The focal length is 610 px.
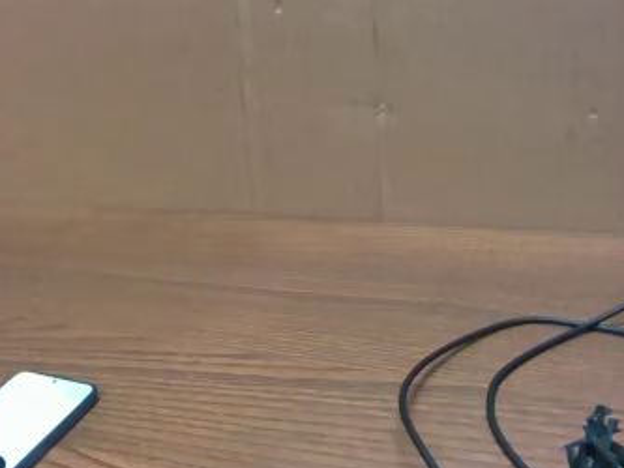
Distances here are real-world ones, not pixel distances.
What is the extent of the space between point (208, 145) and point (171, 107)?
0.06 metres

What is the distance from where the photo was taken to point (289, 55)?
2.064 ft

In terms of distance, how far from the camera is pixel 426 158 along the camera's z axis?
0.62 metres

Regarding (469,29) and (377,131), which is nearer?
(469,29)

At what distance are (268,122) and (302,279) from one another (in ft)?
0.66

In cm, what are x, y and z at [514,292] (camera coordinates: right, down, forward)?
(16.4, 4.8, 50.5)

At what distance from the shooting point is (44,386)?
1.386ft

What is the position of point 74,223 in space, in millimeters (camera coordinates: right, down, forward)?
(-294, -13, 735)

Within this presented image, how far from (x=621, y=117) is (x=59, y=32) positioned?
610 millimetres

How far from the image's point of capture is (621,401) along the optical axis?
37.9 cm

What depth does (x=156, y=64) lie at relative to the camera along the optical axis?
0.68 m

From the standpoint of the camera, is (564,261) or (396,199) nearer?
(564,261)

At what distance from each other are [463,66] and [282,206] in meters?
0.25

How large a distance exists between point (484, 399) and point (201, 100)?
45.3 centimetres

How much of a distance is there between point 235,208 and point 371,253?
0.666 feet

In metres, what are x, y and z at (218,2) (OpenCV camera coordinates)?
(-0.098, -0.241, 0.632)

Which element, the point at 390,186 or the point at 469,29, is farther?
the point at 390,186

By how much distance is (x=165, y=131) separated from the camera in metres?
0.71

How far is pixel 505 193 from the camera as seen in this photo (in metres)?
0.61

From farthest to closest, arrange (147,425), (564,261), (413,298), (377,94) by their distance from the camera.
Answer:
1. (377,94)
2. (564,261)
3. (413,298)
4. (147,425)

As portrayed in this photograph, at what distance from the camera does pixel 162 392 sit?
42.0 cm

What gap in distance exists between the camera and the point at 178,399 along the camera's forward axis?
0.41 metres

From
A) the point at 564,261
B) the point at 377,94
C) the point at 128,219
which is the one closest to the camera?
the point at 564,261
